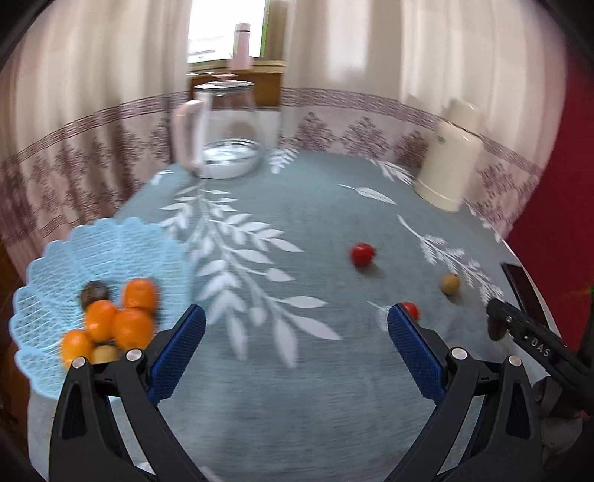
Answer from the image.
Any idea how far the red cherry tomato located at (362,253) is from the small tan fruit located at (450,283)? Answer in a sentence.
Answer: The Euclidean distance from the red cherry tomato located at (362,253) to the small tan fruit located at (450,283) measures 12.6 centimeters.
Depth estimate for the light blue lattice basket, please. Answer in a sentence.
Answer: The light blue lattice basket has a depth from the camera of 21.2 centimeters.
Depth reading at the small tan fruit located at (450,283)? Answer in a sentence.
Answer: The estimated depth of the small tan fruit located at (450,283) from the camera is 23.7 centimeters.
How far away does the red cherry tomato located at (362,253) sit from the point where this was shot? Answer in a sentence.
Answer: The distance between the lens and the red cherry tomato located at (362,253) is 26.4 centimeters.
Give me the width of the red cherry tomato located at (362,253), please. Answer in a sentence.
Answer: The width across the red cherry tomato located at (362,253) works out to 2.8 centimeters.
